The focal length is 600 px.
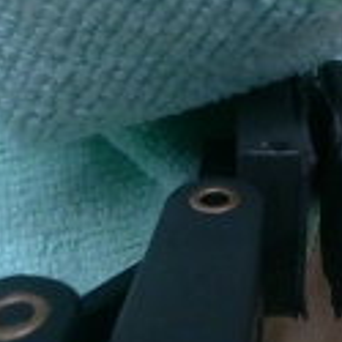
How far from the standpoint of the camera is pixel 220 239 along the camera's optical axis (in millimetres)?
66

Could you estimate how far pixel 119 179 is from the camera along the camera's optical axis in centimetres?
10.2

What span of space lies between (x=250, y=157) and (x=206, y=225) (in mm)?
12

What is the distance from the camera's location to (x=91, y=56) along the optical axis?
8.0 centimetres

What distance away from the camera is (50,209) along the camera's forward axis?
0.101 meters

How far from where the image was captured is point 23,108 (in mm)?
91

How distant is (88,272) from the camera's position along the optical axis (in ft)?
0.323

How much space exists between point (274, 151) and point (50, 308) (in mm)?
32

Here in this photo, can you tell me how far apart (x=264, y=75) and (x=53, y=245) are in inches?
1.70

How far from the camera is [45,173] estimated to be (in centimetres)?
10.3

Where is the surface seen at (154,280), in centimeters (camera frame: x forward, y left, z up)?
(6.1, 0.1, -1.1)

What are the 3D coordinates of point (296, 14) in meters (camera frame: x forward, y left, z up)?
(0.070, -0.015, 0.019)

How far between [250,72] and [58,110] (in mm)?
28

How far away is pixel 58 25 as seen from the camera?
0.256 feet

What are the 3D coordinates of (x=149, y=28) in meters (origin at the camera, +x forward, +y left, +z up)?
(0.074, 0.003, 0.018)

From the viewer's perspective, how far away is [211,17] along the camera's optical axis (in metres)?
0.070
